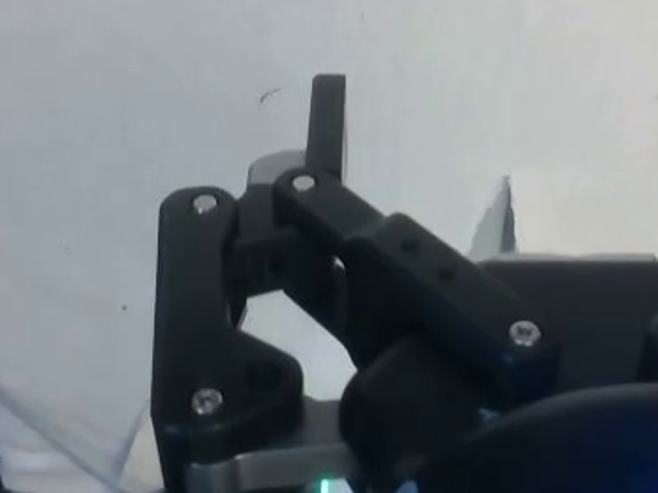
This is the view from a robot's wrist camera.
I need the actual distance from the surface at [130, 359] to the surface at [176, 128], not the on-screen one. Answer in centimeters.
21.4 centimeters
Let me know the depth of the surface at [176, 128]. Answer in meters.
0.657 meters
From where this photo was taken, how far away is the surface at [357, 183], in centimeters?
66.7 centimeters
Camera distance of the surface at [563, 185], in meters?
0.653 meters
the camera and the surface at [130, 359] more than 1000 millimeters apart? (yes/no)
no
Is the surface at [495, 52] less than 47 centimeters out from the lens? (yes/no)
no
